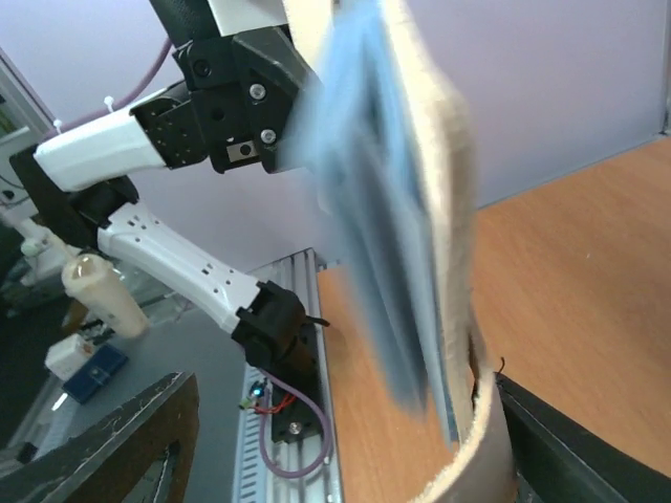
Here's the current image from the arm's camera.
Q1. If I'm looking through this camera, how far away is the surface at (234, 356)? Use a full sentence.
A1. The range from the camera to the surface at (234, 356) is 26.4 in.

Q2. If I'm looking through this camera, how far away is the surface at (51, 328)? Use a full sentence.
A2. The range from the camera to the surface at (51, 328) is 40.2 in.

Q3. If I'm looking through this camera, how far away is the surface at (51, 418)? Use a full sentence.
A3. The range from the camera to the surface at (51, 418) is 28.2 in.

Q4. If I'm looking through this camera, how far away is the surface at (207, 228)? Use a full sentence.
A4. The range from the camera to the surface at (207, 228) is 31.7 in.

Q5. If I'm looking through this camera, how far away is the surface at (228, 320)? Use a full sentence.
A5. The range from the camera to the surface at (228, 320) is 19.2 in.

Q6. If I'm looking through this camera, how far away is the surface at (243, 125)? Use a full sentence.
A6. The range from the camera to the surface at (243, 125) is 8.5 in.

